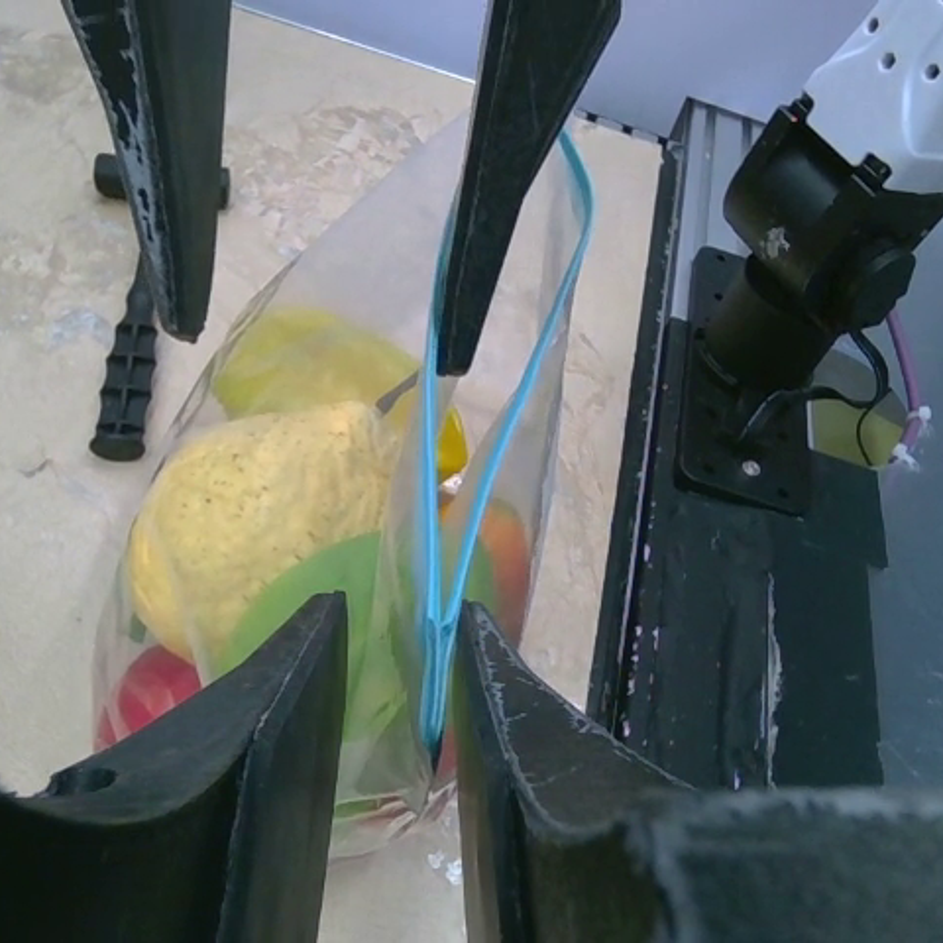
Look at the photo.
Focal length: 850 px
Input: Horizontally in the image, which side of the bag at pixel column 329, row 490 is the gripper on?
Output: Right
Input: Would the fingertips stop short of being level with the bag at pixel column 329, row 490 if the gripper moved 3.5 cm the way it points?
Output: Yes
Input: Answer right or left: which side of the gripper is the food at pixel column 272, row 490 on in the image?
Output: Left
